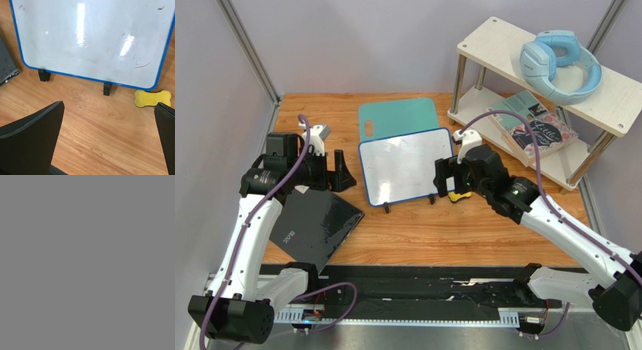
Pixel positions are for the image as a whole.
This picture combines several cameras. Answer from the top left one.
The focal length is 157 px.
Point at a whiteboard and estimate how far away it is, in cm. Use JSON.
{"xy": [93, 36], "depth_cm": 26.3}
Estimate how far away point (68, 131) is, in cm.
35.4
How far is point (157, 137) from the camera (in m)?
0.326
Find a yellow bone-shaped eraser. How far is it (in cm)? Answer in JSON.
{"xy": [153, 98], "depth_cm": 32.4}
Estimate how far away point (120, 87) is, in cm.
34.8
